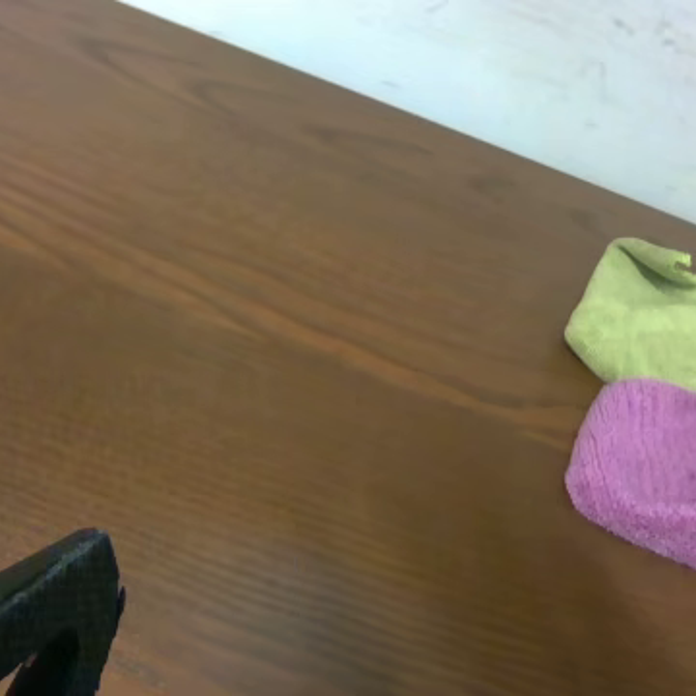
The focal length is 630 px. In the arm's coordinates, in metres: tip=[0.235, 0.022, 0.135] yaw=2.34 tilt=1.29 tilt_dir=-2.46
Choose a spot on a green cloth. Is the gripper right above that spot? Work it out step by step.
Green cloth: at (656, 329)
Going straight down, the gripper lands: below the image
Offset right in the image ~ 0.187 m
Offset up in the image ~ 0.249 m
Image right, in the arm's axes = (cos(yaw), sin(yaw)) = (cos(2.34), sin(2.34)) = (-0.696, 0.718)
Image up, in the arm's axes = (-sin(yaw), cos(yaw)) = (-0.718, -0.696)
Move = offset right * image right + offset up * image up = 0.187 * (-0.696, 0.718) + 0.249 * (-0.718, -0.696) = (-0.309, -0.039) m
Target = tip + move = (0.235, 0.022) + (-0.309, -0.039) = (-0.074, -0.017) m
Length of the move = sqrt((-0.309)**2 + (-0.039)**2) = 0.311 m
Lined up (within 0.02 m)? 0.311 >= 0.02, so no
